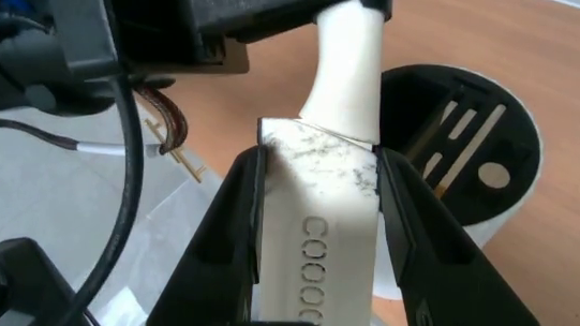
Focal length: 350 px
distance camera to the holder near [490, 226]:
23cm.
distance between the knife block near [495, 175] and the flat slotted blade near [323, 241]:
17cm.
distance to the knife block near [495, 175] minus distance to the flat slotted blade near [323, 241]:
11cm.
far object point [512, 45] vs point [484, 193]:
Point [512, 45].
point [492, 4] depth (from camera):
64cm.
point [371, 215] camera range:
13cm.
